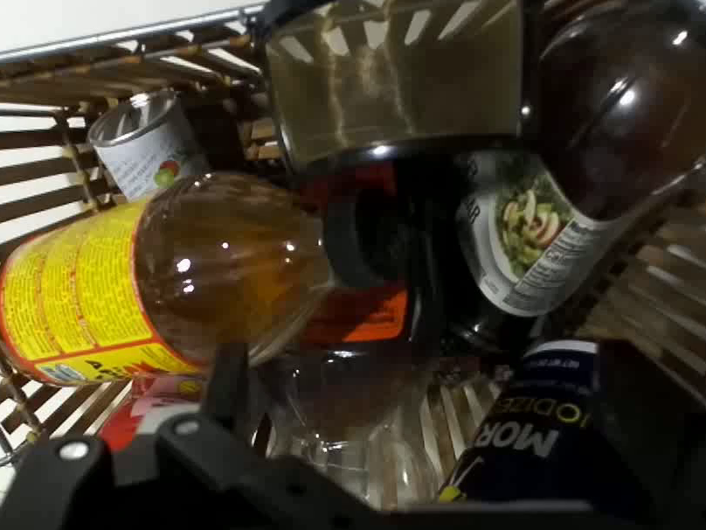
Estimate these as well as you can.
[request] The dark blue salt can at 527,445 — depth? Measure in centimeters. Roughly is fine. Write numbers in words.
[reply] twenty-five centimetres
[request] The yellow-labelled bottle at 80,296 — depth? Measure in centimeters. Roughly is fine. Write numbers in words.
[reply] twenty-two centimetres
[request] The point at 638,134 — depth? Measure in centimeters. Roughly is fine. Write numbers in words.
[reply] twenty centimetres
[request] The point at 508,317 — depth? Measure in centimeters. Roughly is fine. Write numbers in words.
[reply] twenty-seven centimetres
